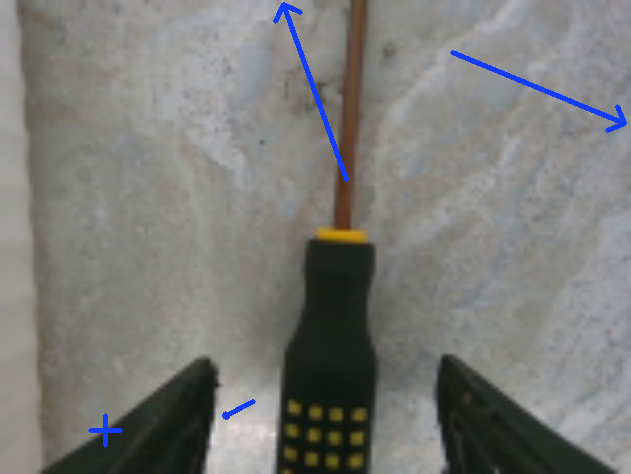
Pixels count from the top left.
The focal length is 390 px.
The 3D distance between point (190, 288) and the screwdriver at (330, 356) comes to 51 mm.
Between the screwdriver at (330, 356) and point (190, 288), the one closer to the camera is the screwdriver at (330, 356).
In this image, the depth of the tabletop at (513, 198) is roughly 112 mm.
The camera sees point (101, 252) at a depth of 119 mm.
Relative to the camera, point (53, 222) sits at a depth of 119 mm.
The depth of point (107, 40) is 116 mm.
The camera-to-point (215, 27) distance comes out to 115 mm.
